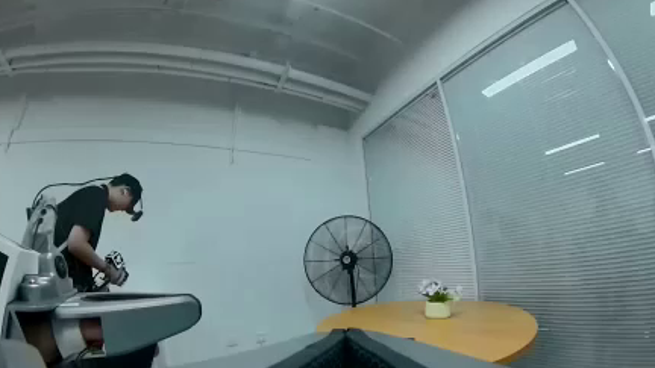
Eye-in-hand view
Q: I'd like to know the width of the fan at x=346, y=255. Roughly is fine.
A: About 0.8 metres
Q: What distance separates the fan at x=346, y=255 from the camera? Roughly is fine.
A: About 2.0 metres
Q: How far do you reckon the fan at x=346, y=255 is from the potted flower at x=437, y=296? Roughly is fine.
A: About 1.1 metres
